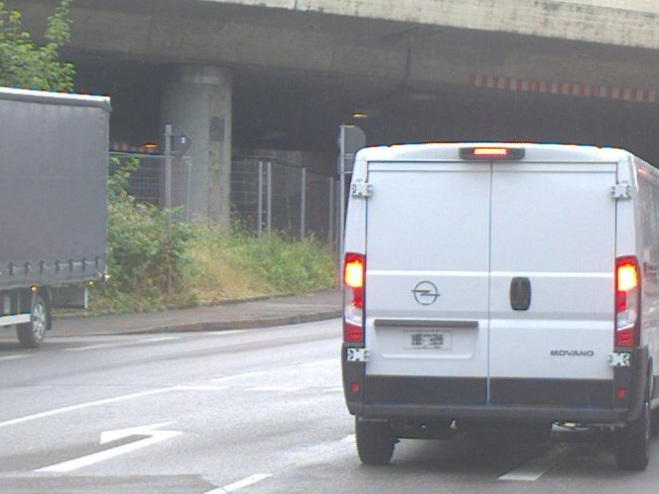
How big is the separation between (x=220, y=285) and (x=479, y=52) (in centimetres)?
2073

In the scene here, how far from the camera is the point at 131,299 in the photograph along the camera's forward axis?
47718mm

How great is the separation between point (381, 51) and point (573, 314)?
158 ft

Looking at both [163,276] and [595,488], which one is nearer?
[595,488]

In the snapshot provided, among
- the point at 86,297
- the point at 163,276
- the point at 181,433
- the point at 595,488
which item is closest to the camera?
the point at 595,488

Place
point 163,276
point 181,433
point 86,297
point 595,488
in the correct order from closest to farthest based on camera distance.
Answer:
point 595,488 → point 181,433 → point 86,297 → point 163,276

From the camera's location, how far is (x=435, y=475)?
21.2 metres

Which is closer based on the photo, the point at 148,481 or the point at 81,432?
the point at 148,481

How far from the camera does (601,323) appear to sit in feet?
67.3

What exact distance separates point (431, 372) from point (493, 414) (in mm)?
503

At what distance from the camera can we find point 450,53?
69.8 metres

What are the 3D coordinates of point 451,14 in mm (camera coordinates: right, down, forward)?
(2600, -4910, 66386)

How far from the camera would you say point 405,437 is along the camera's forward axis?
839 inches

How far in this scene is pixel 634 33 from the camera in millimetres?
69821

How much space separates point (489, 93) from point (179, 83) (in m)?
7.42

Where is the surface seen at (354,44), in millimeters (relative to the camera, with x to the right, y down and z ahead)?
(555, -4393, 68016)

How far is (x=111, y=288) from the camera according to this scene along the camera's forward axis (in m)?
41.6

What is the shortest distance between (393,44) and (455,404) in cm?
4841

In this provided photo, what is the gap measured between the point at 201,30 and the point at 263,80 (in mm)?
6181

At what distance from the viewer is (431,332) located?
67.8 feet

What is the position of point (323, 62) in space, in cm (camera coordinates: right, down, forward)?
(-15, -399, 6750)

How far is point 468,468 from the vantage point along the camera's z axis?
2190 cm

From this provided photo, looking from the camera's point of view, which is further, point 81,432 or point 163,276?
point 163,276
